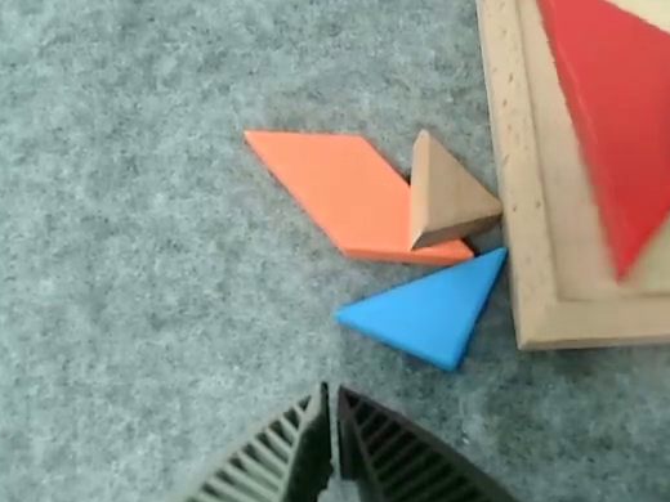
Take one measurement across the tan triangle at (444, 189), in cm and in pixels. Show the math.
Actual size ≈ 2.0 cm
Edges: (410, 189), (487, 189)
Apparent size = 487 − 410 = 77 px
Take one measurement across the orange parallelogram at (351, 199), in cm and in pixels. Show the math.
Actual size ≈ 2.6 cm
Edges: (321, 229), (389, 165)
Apparent size = √((389 − 321)² + (229 − 165)²) = 93 px
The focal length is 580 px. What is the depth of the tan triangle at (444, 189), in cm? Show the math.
Distance from the camera = focal length × actual size ÷ apparent size = 580 × 2.0 ÷ 77 = 15.1 cm
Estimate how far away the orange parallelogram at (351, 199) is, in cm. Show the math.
Distance from the camera = focal length × actual size ÷ apparent size = 580 × 2.6 ÷ 93 = 16.2 cm
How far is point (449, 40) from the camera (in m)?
0.179
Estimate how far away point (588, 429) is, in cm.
14.6
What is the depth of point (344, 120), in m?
0.174
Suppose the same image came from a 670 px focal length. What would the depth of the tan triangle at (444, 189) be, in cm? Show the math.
Distance from the camera = focal length × actual size ÷ apparent size = 670 × 2.0 ÷ 77 = 17.4 cm
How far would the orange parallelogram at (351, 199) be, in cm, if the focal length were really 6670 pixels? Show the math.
Distance from the camera = focal length × actual size ÷ apparent size = 6670 × 2.6 ÷ 93 = 186.5 cm
